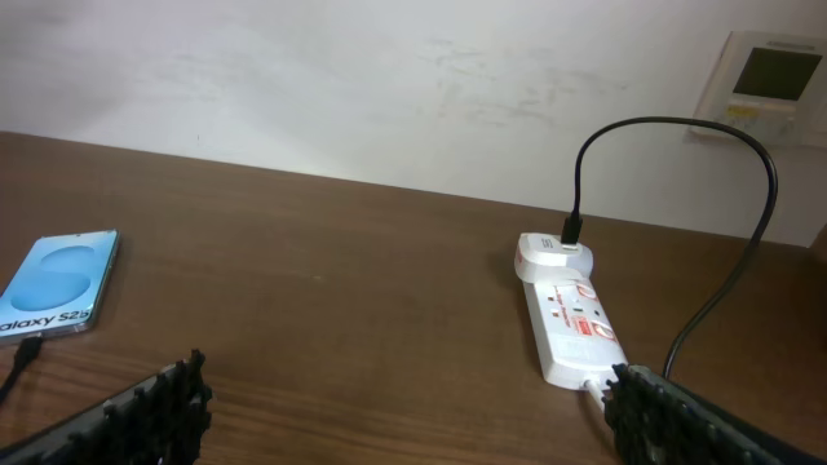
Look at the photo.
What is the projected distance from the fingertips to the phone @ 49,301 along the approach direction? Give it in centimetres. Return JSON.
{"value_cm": 20.6}
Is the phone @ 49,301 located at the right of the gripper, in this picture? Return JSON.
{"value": false}
